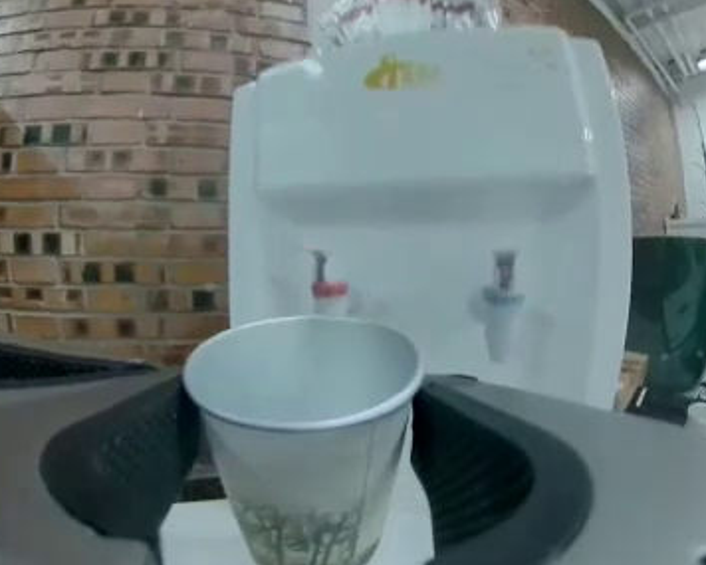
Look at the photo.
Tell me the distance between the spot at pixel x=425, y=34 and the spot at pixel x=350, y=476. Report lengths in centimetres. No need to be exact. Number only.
24

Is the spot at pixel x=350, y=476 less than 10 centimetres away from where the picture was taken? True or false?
true

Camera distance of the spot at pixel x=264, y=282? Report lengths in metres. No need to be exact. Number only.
0.23

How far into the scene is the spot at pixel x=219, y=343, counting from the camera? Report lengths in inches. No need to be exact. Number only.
4

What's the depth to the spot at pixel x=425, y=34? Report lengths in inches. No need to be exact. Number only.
6

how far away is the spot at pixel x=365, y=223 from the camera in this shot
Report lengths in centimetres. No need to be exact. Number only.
23

